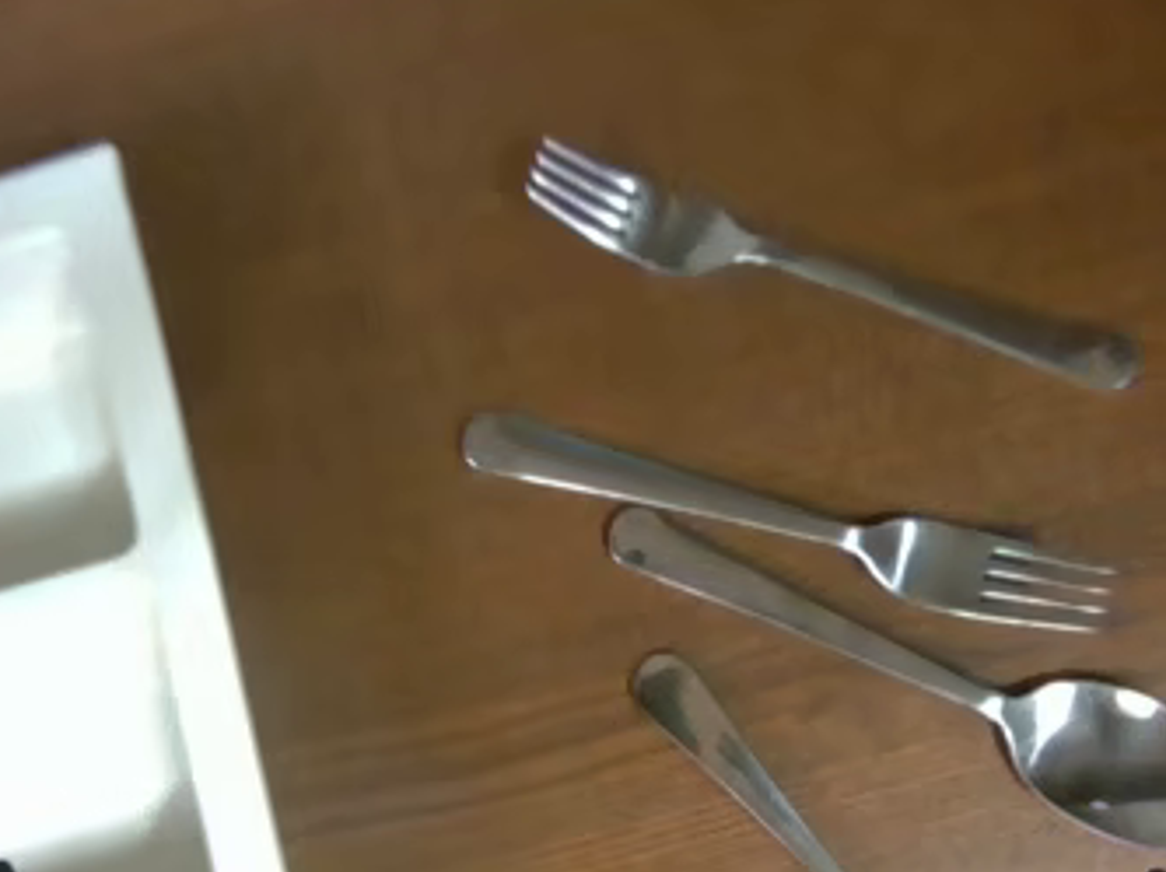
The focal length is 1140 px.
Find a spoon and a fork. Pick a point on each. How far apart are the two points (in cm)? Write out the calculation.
Spoon: at (1125, 761), depth ~ 32.3 cm
Fork: at (649, 222), depth ~ 35.5 cm
Offset across the image ~ 21.0 cm
Depth offset = 35.5 - 32.3 = 3.2 cm
Total distance = sqrt(offset across the image**2 + depth offset**2) = sqrt(21.0**2 + 3.2**2) = 21.2 cm
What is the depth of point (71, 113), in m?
0.375
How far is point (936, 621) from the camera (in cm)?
33.4
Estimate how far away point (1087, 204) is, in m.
0.348
